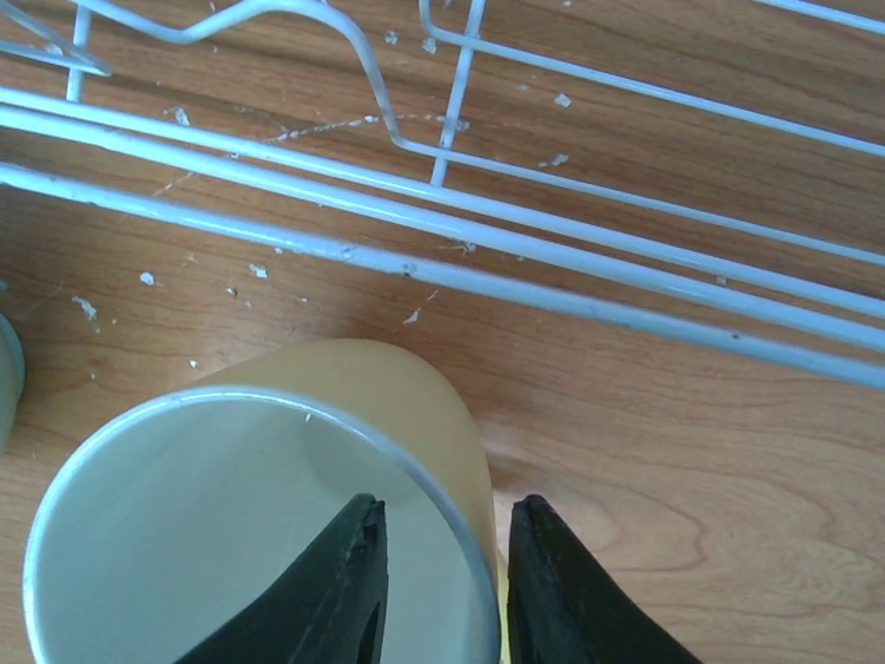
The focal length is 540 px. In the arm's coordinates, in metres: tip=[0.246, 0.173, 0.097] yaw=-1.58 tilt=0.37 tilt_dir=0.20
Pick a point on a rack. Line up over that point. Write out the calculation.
Rack: at (844, 317)
Spot straight below the gripper: (450, 513)
Offset right in the image: about 0.118 m
Offset up in the image: about 0.025 m
Image right, in the arm's axes = (cos(yaw), sin(yaw)) = (cos(-1.58), sin(-1.58)) = (-0.009, -1.000)
Image up, in the arm's axes = (-sin(yaw), cos(yaw)) = (1.000, -0.009)
Move = offset right * image right + offset up * image up = 0.118 * (-0.009, -1.000) + 0.025 * (1.000, -0.009) = (0.024, -0.118) m
New position = tip + move = (0.246, 0.173) + (0.024, -0.118) = (0.270, 0.055) m
Length of the move = sqrt(0.024^2 + (-0.118)^2) = 0.120 m
Lined up before the move (within 0.02 m)? 0.120 >= 0.02, so no
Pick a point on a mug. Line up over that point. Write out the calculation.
Mug: at (191, 498)
Spot straight below the gripper: (450, 513)
Offset right in the image: about -0.067 m
Offset up in the image: about -0.013 m (measured in the arm's xy plane; from this camera angle, the point appears above the landing spot)
Image right, in the arm's axes = (cos(yaw), sin(yaw)) = (cos(-1.58), sin(-1.58)) = (-0.009, -1.000)
Image up, in the arm's axes = (-sin(yaw), cos(yaw)) = (1.000, -0.009)
Move = offset right * image right + offset up * image up = -0.067 * (-0.009, -1.000) + (-0.013) * (1.000, -0.009) = (-0.012, 0.067) m
New position = tip + move = (0.246, 0.173) + (-0.012, 0.067) = (0.234, 0.240) m
Length of the move = sqrt((-0.012)^2 + 0.067^2) = 0.068 m
Lined up before the move (within 0.02 m)? 0.068 >= 0.02, so no
